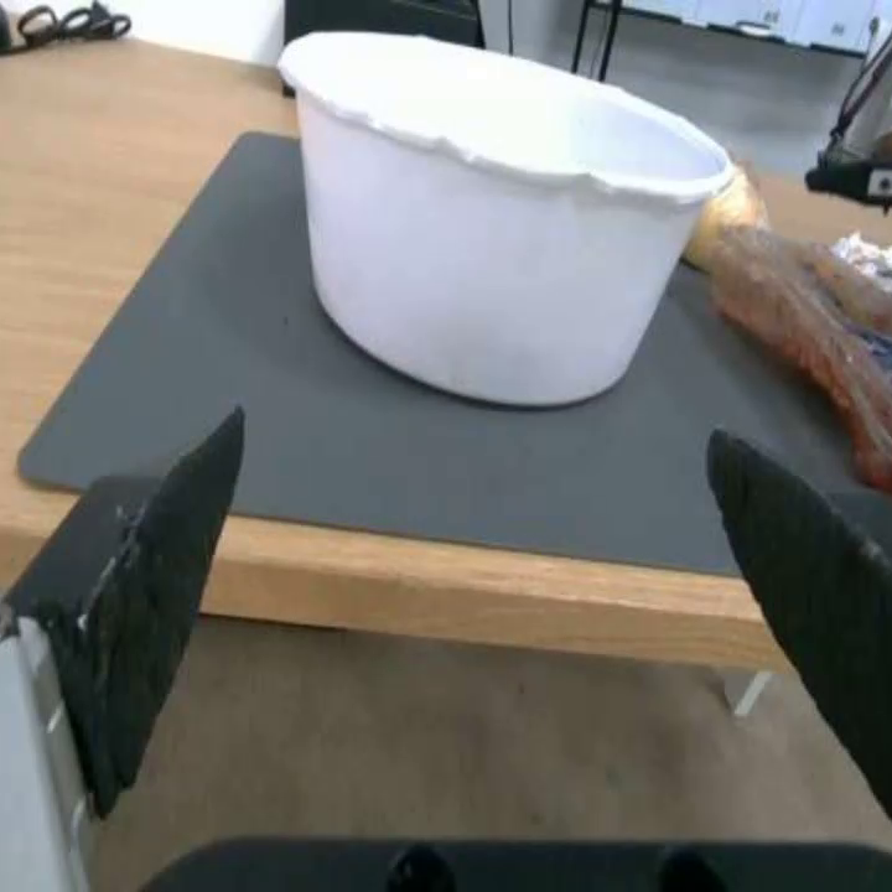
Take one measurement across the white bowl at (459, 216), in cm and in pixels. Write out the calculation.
True size: about 17.6 cm
Edge pixels: (305, 168), (666, 281)
Apparent size = sqrt((666 - 305)^2 + (281 - 168)^2) = 378 px
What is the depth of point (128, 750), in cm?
8.5
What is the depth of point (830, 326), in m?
0.335
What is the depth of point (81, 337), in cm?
28.1
